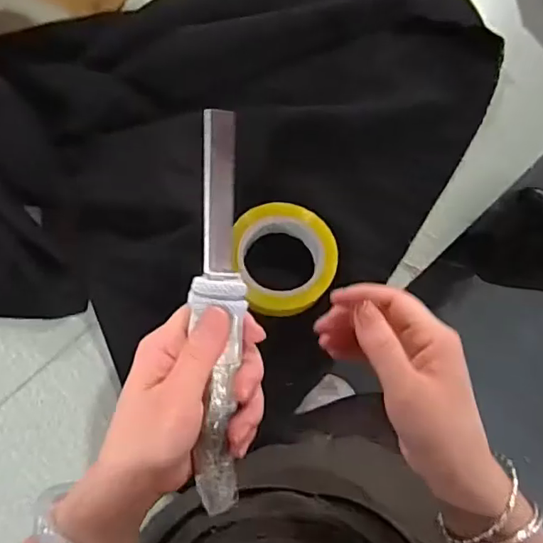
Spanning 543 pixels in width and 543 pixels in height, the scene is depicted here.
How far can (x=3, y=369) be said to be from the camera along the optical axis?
558 mm

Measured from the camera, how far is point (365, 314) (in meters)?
0.31

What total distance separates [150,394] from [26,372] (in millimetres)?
336

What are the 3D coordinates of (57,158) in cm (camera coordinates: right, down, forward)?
(-20.9, -11.1, 52.8)

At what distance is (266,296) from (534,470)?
1.59m

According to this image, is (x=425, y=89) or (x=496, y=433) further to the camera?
(x=496, y=433)

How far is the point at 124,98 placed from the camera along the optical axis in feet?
1.83

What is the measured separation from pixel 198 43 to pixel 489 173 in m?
0.35

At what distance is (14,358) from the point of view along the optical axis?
56.1 centimetres

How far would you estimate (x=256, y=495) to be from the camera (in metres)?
0.41

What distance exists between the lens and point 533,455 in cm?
174.2

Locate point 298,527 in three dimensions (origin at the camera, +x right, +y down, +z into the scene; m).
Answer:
(0.019, 0.179, 0.378)

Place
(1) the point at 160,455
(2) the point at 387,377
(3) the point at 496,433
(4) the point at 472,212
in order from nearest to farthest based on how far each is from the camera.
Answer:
(1) the point at 160,455 → (2) the point at 387,377 → (4) the point at 472,212 → (3) the point at 496,433

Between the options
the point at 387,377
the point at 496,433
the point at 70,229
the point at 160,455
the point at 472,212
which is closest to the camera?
the point at 160,455

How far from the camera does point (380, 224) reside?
592 mm

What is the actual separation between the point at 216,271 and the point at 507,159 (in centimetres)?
44.8

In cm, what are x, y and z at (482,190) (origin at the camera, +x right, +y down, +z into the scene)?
(23.4, -8.9, 59.9)

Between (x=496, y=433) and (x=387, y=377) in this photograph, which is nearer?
(x=387, y=377)

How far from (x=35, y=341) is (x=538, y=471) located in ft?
5.50

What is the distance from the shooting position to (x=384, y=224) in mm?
590

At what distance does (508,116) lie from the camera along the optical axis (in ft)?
2.02

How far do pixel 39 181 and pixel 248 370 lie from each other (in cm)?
34.0

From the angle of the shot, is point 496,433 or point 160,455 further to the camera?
point 496,433
